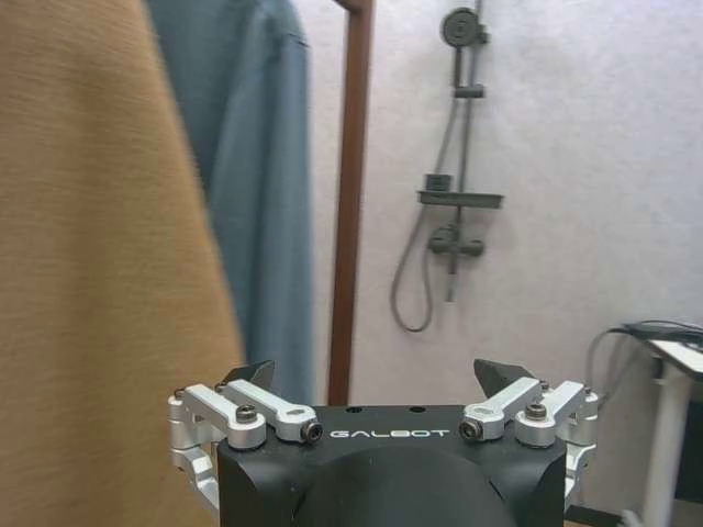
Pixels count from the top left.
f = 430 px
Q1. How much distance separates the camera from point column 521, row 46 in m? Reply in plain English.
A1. Measured from the camera, point column 521, row 46 is 1.44 meters away.

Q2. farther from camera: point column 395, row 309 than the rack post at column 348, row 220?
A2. Yes

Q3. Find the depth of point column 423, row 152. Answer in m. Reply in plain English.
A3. The z-distance from the camera to point column 423, row 152 is 1.56 meters.

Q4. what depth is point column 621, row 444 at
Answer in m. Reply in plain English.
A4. The range from the camera to point column 621, row 444 is 1.44 meters.

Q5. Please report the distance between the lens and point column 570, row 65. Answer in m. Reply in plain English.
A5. The range from the camera to point column 570, row 65 is 1.41 meters.

